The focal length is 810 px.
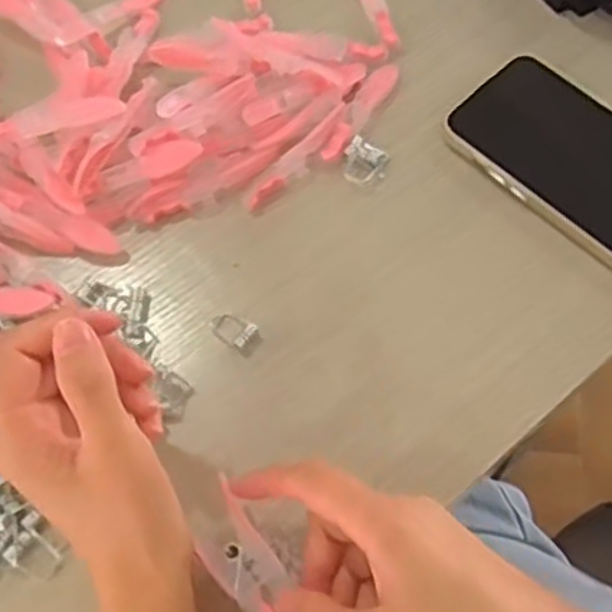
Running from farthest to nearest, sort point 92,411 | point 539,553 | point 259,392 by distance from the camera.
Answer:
point 539,553 → point 259,392 → point 92,411

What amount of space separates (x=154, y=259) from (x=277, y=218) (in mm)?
66

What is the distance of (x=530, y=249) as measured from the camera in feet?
1.329

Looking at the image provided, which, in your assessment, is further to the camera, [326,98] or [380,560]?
[326,98]

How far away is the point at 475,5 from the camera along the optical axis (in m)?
0.479

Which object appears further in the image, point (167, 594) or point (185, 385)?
point (185, 385)

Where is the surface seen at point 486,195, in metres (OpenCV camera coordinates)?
(0.093, -0.058, 0.417)

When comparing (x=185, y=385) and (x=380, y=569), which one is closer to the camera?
(x=380, y=569)

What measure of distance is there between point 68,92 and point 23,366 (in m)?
0.202

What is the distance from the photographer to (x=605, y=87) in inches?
17.28

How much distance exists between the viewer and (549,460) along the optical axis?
1009mm

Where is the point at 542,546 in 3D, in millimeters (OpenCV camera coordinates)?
(130, 133, 435)

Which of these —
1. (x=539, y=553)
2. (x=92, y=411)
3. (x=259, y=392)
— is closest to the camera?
(x=92, y=411)

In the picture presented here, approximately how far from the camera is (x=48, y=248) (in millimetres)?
422

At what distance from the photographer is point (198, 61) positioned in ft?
1.487

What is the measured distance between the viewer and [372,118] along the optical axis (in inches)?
17.50

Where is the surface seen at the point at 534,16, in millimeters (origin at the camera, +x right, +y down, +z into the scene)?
(134, -169, 471)

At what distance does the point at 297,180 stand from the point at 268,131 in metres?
0.032

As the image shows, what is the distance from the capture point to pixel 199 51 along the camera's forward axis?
0.455 m

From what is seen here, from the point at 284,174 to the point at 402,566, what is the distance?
22.2cm

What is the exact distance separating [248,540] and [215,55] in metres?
0.266

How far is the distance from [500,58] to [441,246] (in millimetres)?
126

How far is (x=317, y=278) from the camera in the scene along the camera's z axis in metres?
0.407
